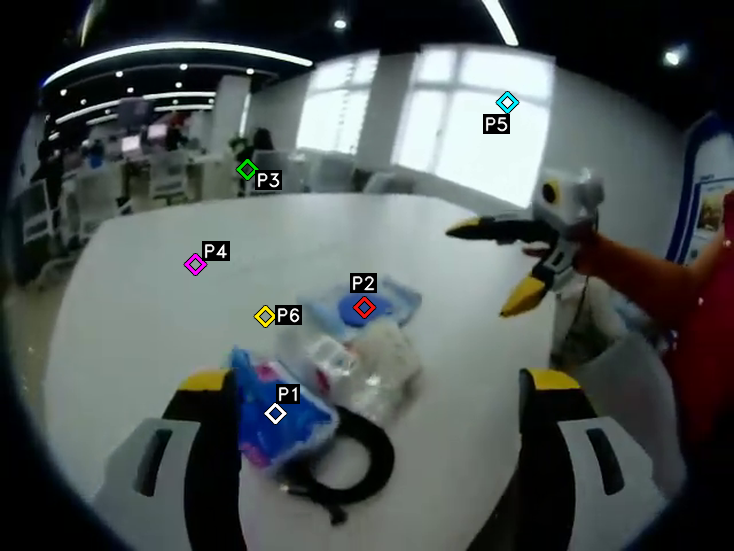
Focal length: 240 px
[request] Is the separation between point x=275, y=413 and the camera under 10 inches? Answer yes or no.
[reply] yes
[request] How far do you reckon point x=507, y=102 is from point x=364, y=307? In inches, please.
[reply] Point x=507, y=102 and point x=364, y=307 sit about 105.7 inches from each other.
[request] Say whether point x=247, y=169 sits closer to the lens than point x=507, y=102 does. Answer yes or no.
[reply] no
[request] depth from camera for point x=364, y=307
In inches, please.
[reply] Measured from the camera, point x=364, y=307 is 16.3 inches away.
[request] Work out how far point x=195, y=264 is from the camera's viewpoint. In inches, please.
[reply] The range from the camera to point x=195, y=264 is 16.3 inches.
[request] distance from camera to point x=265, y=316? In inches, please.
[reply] Point x=265, y=316 is at a depth of 13.8 inches.
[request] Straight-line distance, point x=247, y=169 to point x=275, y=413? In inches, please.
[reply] Straight-line distance, point x=247, y=169 to point x=275, y=413: 117.1 inches.
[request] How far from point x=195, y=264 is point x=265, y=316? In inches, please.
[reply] In the real scene, point x=265, y=316 and point x=195, y=264 are separated by 9.3 inches, point to point.
